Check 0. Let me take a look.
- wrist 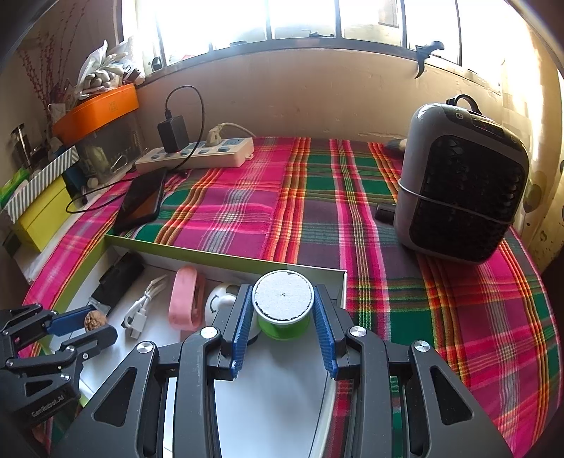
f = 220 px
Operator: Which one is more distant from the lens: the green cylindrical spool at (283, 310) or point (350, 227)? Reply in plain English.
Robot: In this photo, of the green cylindrical spool at (283, 310) and point (350, 227), the more distant one is point (350, 227).
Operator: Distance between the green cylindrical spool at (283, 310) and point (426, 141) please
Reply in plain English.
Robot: In the real scene, the green cylindrical spool at (283, 310) and point (426, 141) are separated by 144 mm, point to point.
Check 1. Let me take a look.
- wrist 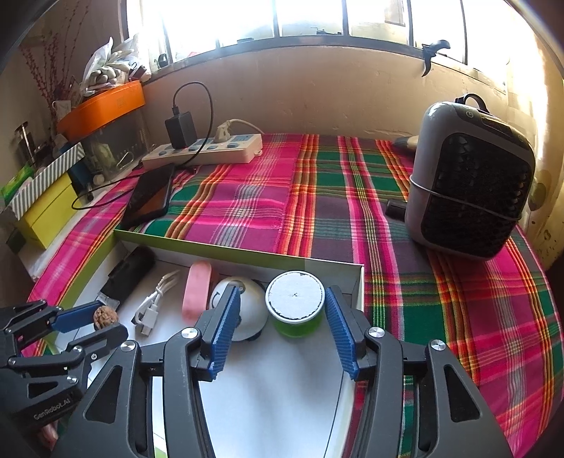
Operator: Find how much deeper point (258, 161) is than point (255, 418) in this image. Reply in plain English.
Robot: Along the optical axis, point (258, 161) is offset behind point (255, 418) by 236 mm.
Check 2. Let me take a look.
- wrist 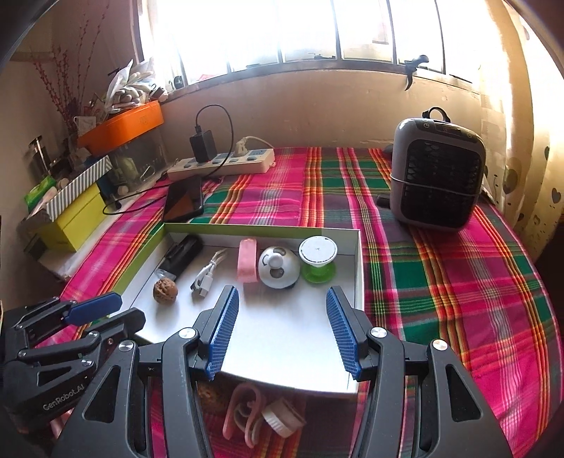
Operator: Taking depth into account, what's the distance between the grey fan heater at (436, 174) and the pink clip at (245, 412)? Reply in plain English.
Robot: The direct distance between the grey fan heater at (436, 174) and the pink clip at (245, 412) works out to 279 mm.
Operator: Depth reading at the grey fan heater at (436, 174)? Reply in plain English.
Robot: The scene depth at the grey fan heater at (436, 174) is 183 mm.
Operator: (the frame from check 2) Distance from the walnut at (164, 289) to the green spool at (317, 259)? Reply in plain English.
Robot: The distance of the green spool at (317, 259) from the walnut at (164, 289) is about 151 mm.
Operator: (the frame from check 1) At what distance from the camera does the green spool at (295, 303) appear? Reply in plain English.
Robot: The scene depth at the green spool at (295, 303) is 117 mm.
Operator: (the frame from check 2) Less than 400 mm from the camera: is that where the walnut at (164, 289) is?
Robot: yes
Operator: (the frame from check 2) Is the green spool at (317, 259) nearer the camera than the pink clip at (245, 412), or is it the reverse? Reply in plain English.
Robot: Comparing how far the green spool at (317, 259) and the pink clip at (245, 412) are from the camera, the nearer is the pink clip.
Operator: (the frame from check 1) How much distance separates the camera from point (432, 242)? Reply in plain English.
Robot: Along the camera's viewing axis, point (432, 242) is 157 mm out.
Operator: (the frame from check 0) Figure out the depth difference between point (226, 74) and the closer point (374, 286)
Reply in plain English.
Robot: Depth-wise, point (226, 74) exceeds point (374, 286) by 209 mm.
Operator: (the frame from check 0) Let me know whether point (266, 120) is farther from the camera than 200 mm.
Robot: yes
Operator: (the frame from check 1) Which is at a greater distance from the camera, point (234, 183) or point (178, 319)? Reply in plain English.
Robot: Of point (234, 183) and point (178, 319), the one sitting further away is point (234, 183).
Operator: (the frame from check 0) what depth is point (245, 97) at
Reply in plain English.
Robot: Seen from the camera, point (245, 97) lies at a depth of 400 mm.
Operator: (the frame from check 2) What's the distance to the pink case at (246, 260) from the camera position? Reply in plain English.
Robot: The estimated depth of the pink case at (246, 260) from the camera is 208 mm.
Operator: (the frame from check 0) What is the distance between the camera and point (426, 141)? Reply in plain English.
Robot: The image puts point (426, 141) at a depth of 114 mm.
